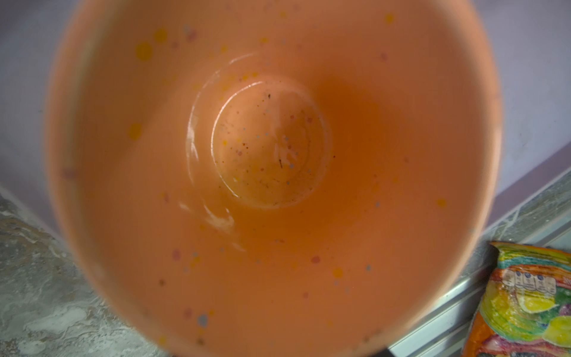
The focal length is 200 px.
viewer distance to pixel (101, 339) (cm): 15
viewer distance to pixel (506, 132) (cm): 15
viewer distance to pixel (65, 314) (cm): 14
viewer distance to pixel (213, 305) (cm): 6
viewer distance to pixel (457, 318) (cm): 19
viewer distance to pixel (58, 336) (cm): 15
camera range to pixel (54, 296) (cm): 14
